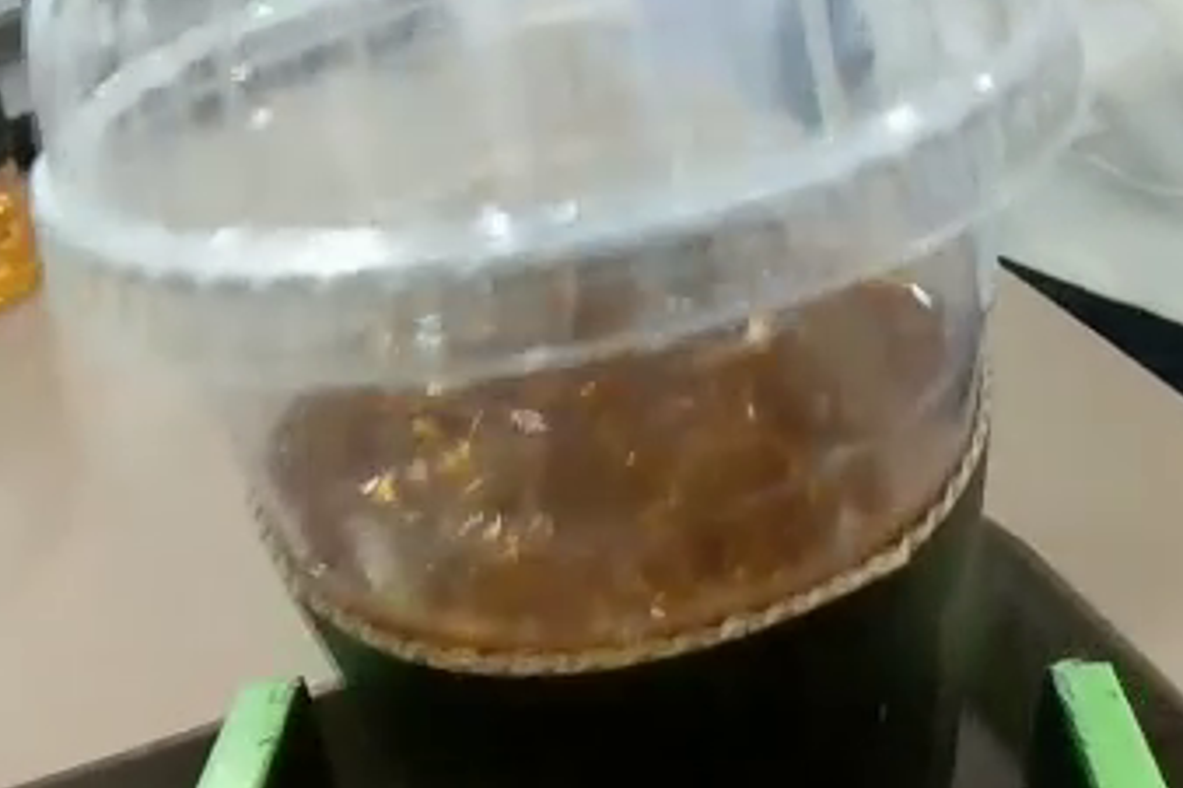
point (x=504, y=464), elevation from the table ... 132 millimeters
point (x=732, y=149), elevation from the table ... 152 millimeters
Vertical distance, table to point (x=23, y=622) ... 0 millimeters
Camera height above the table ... 184 millimeters
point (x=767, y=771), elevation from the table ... 94 millimeters
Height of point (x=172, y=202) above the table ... 154 millimeters
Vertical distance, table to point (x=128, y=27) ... 165 millimeters
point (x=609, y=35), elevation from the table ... 160 millimeters
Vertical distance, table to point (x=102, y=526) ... 0 millimeters
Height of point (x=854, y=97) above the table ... 153 millimeters
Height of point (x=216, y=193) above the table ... 154 millimeters
